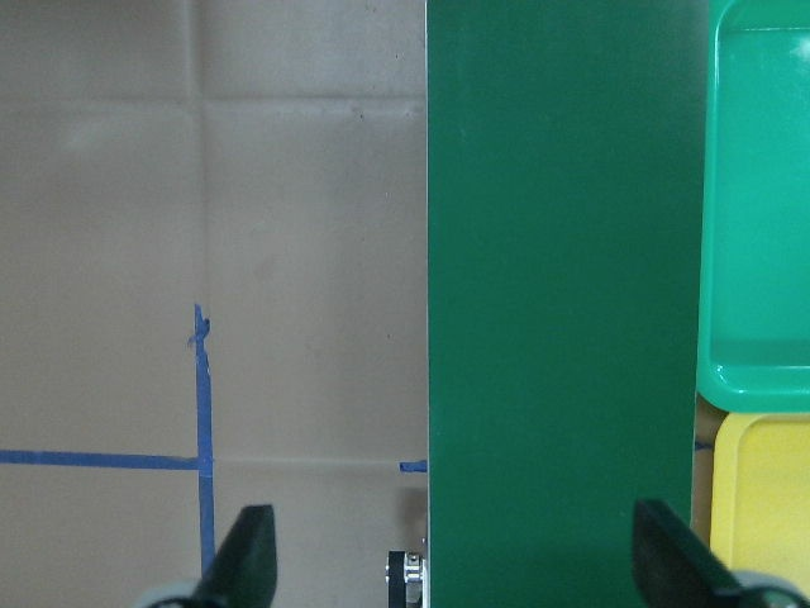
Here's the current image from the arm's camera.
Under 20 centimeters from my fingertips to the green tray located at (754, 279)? No.
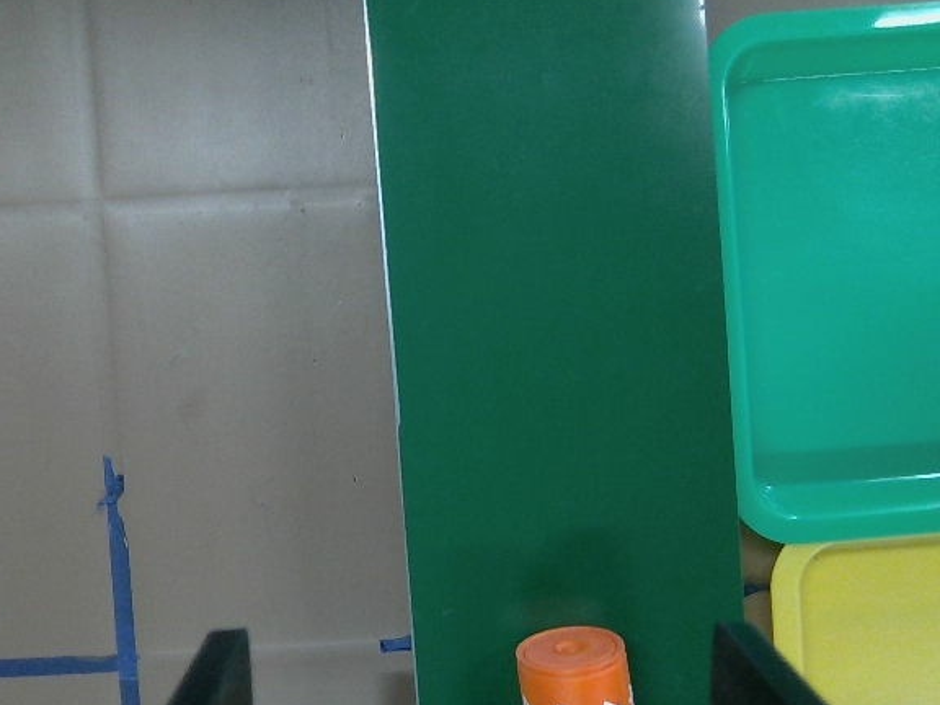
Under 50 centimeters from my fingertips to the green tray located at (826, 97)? Yes.
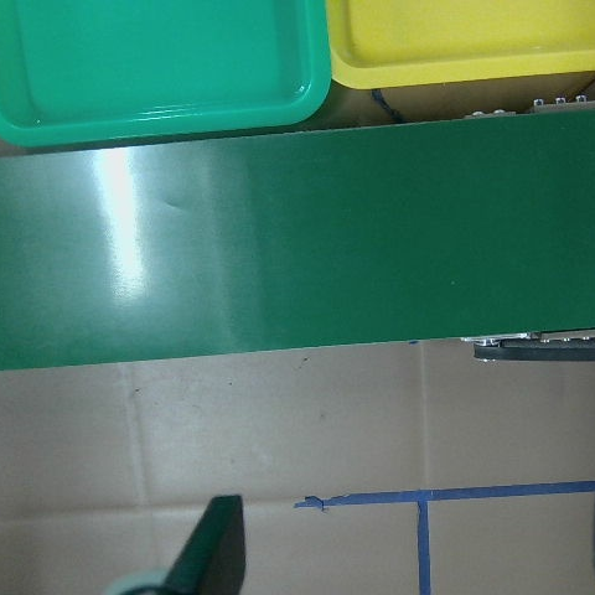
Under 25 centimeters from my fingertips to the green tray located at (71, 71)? No.
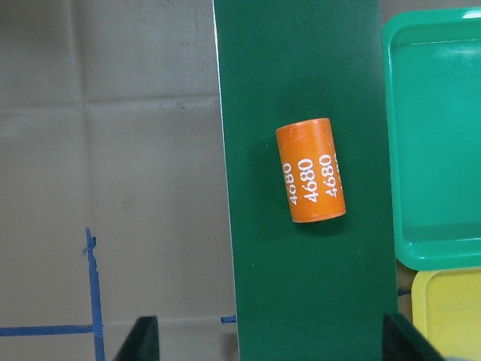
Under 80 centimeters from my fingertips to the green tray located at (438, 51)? Yes.
